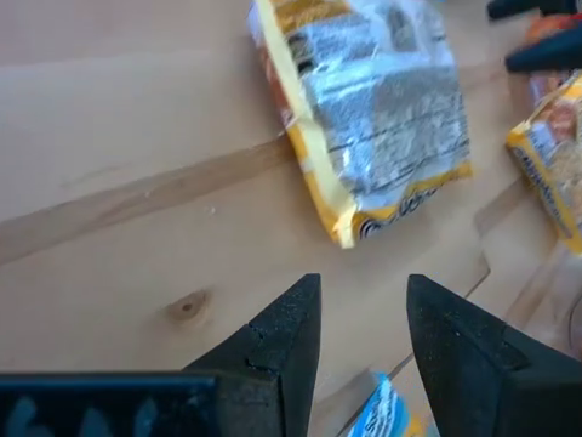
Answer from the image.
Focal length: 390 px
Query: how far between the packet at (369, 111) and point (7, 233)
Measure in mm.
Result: 133 mm
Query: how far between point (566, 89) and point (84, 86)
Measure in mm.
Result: 347 mm
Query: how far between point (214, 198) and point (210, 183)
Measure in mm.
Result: 6 mm
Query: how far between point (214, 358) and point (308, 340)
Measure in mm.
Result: 24 mm
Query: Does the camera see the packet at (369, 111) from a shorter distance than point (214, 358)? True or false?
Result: false
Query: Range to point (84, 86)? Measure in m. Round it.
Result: 0.14 m
